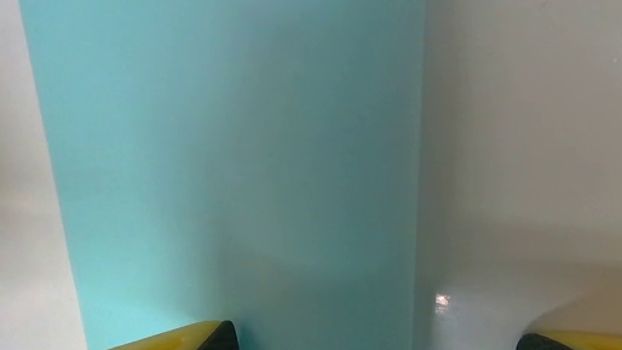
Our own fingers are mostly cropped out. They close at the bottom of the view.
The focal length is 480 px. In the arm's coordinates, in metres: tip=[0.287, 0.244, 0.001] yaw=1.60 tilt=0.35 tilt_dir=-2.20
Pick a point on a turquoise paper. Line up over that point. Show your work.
Turquoise paper: at (225, 19)
Going straight down, the gripper lands at: (387, 344)
Offset right in the image: about -0.023 m
Offset up in the image: about 0.061 m
Image right, in the arm's axes = (cos(yaw), sin(yaw)) = (cos(1.60), sin(1.60)) = (-0.029, 1.000)
Image up, in the arm's axes = (-sin(yaw), cos(yaw)) = (-1.000, -0.029)
Move = offset right * image right + offset up * image up = -0.023 * (-0.029, 1.000) + 0.061 * (-1.000, -0.029) = (-0.060, -0.025) m
Target = tip + move = (0.287, 0.244) + (-0.060, -0.025) = (0.227, 0.219) m
Length of the move = sqrt((-0.060)^2 + (-0.025)^2) = 0.065 m
Lined up before moving (within 0.02 m)? 0.065 >= 0.02, so no
